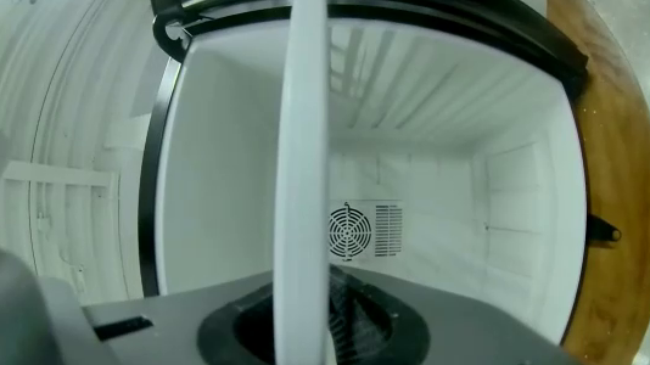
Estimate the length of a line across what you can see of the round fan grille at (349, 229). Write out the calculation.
Actual size ≈ 8.8 cm
Endpoints: (349, 207), (349, 258)
Apparent size = 258 − 207 = 51 px
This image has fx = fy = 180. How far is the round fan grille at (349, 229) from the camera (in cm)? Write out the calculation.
Depth = focal length × actual size ÷ apparent size = 180 × 8.8 ÷ 51 = 31.1 cm
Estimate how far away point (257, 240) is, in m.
0.254
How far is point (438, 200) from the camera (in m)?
0.300
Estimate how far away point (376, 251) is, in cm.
29.3
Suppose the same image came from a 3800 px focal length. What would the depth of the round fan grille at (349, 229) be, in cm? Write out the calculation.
Depth = focal length × actual size ÷ apparent size = 3800 × 8.8 ÷ 51 = 655.7 cm
